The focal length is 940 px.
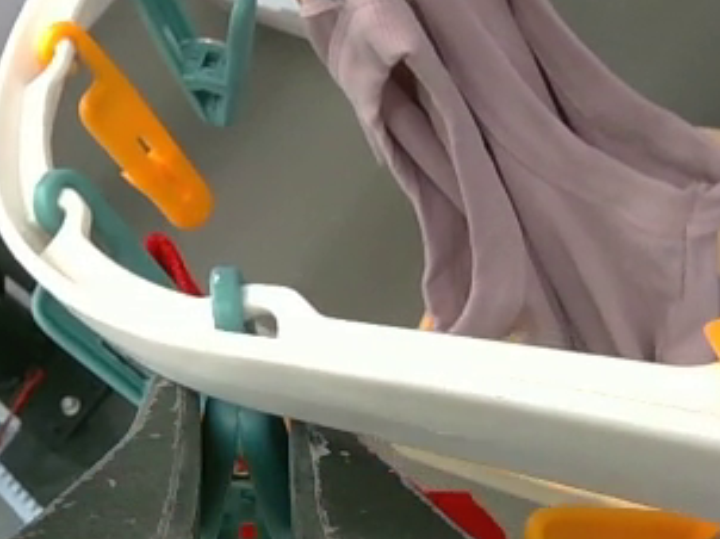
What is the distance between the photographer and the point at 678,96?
65.2 cm

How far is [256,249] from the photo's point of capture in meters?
0.708

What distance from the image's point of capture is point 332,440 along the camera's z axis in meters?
0.116

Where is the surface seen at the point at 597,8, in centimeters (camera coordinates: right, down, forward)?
(17.7, -19.7, 71.4)

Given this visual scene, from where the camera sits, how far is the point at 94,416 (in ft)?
2.215

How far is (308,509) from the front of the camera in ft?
0.312

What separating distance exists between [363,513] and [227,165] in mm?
689

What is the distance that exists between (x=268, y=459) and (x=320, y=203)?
590 mm

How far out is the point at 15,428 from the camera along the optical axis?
27.35 inches

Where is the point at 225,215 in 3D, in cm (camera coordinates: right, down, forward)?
(-10.8, -4.3, 73.6)

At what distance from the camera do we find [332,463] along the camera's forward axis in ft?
0.352

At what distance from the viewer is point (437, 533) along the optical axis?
0.294ft

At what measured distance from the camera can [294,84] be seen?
2.570ft

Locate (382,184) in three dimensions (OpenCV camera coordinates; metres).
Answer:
(0.016, -0.063, 0.699)

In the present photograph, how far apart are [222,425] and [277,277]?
1.856 feet
